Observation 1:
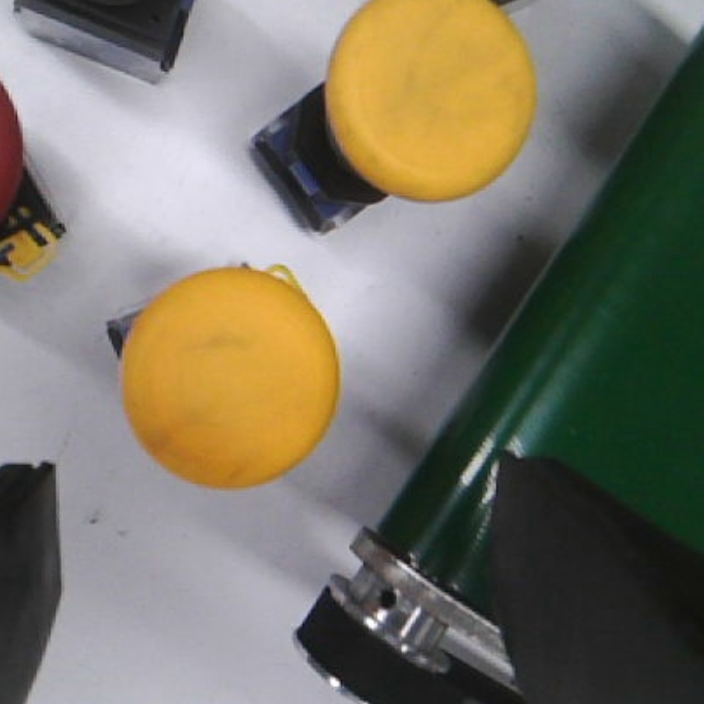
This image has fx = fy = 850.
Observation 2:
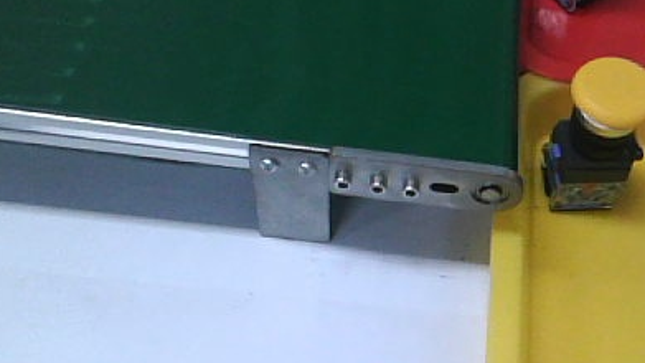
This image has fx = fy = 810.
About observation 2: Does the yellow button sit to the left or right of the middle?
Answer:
right
